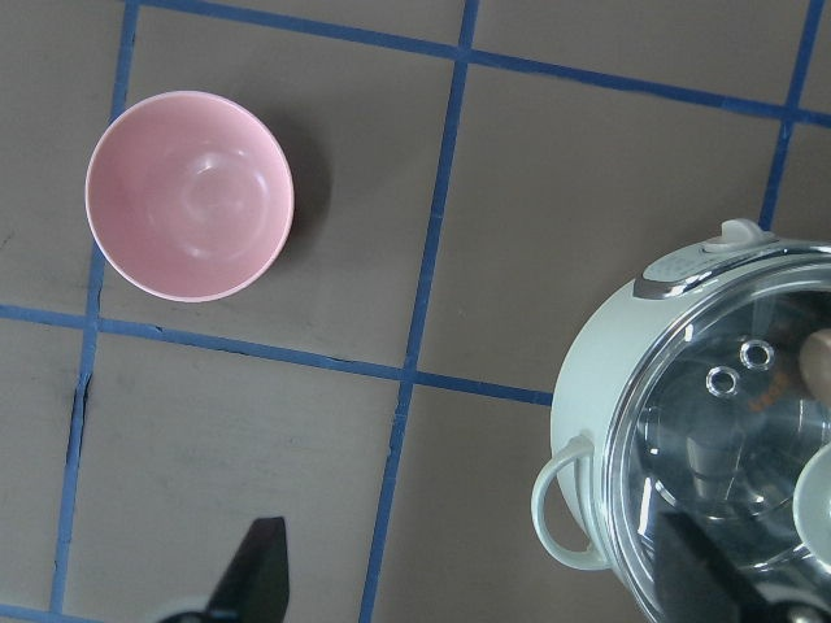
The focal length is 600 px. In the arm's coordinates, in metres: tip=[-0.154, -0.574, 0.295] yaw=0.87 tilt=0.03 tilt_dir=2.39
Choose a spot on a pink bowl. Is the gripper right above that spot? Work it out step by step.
Pink bowl: at (191, 194)
Going straight down, the gripper lands at: (435, 360)
Offset right in the image ≈ -0.175 m
Offset up in the image ≈ 0.124 m
Image right, in the arm's axes = (cos(yaw), sin(yaw)) = (cos(0.87), sin(0.87)) = (0.645, 0.764)
Image up, in the arm's axes = (-sin(yaw), cos(yaw)) = (-0.764, 0.645)
Move = offset right × image right + offset up × image up = -0.175 × (0.645, 0.764) + 0.124 × (-0.764, 0.645) = (-0.208, -0.054) m
Target = tip + move = (-0.154, -0.574) + (-0.208, -0.054) = (-0.362, -0.628) m
Distance to move = √((-0.208)² + (-0.054)²) = 0.215 m
Lined up (within 0.02 m)? 0.215 ≥ 0.02, so no
